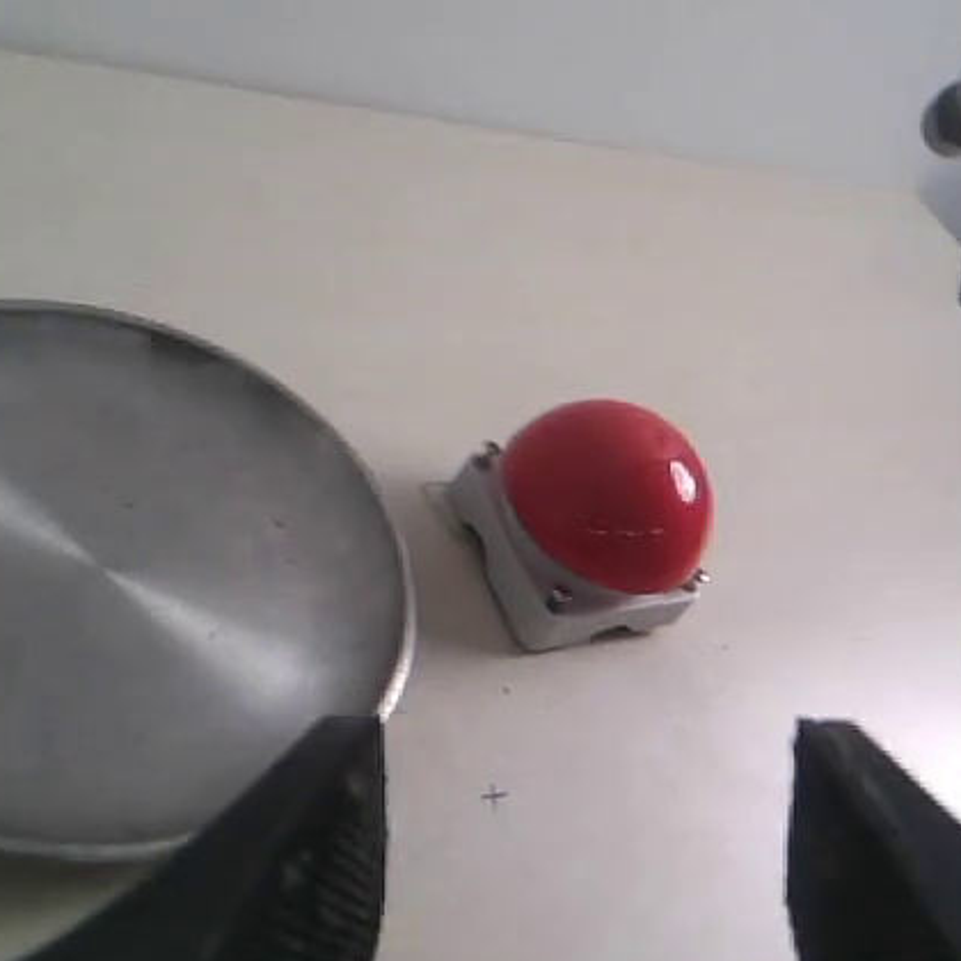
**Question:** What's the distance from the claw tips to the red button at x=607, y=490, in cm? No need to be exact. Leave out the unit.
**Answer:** 30

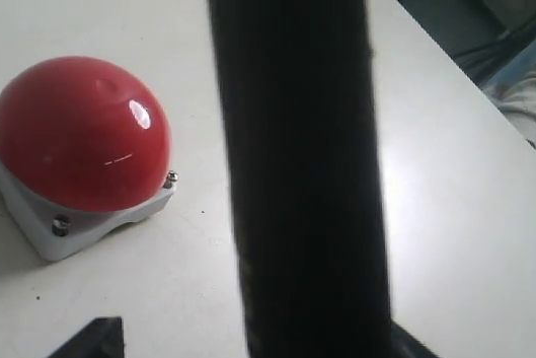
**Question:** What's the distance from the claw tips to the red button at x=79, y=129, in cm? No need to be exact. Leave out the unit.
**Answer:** 15

